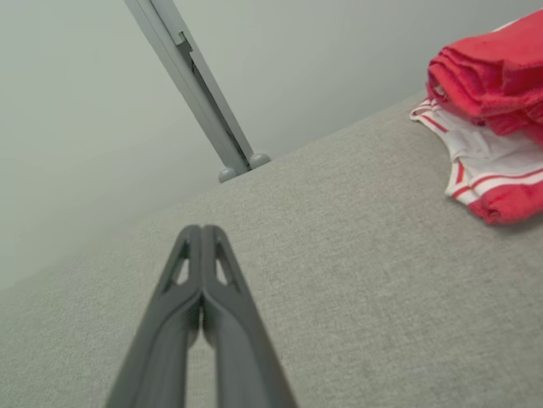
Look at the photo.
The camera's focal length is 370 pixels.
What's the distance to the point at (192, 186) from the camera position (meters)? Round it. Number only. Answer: 0.76
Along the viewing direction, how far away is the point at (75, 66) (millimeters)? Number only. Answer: 607
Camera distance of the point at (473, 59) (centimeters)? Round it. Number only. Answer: 25
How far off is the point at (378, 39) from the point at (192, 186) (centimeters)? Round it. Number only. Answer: 42
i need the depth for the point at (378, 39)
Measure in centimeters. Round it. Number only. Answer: 64
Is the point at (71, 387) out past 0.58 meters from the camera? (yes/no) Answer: No.
